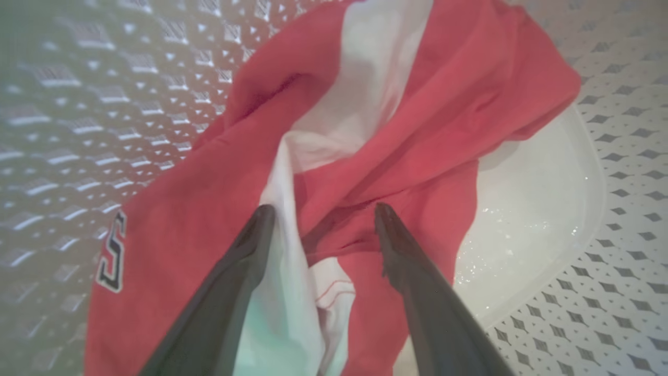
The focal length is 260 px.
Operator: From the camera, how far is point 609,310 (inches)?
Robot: 5 in
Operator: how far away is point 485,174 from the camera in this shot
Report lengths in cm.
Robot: 17 cm
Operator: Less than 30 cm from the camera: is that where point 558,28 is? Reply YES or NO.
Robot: YES
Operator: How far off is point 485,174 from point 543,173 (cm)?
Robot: 3 cm
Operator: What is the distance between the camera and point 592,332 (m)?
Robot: 0.13 m
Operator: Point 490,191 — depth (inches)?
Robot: 7 in
